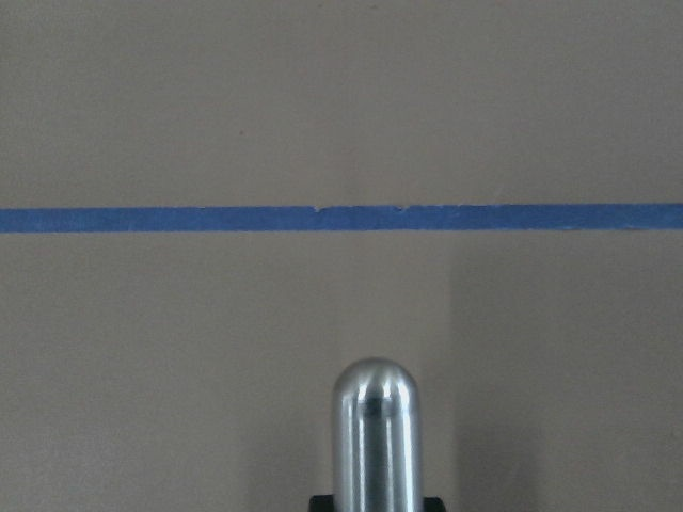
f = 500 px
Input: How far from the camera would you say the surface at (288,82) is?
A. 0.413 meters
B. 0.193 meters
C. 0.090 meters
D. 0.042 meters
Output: B. 0.193 meters
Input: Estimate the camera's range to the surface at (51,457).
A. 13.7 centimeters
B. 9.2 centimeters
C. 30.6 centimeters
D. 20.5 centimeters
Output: D. 20.5 centimeters
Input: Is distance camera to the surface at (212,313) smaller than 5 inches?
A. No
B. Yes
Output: A. No
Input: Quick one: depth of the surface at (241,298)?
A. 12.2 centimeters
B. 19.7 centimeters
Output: B. 19.7 centimeters
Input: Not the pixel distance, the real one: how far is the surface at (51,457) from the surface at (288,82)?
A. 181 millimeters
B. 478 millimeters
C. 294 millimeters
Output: A. 181 millimeters
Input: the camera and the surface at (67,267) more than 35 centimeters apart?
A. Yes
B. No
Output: B. No
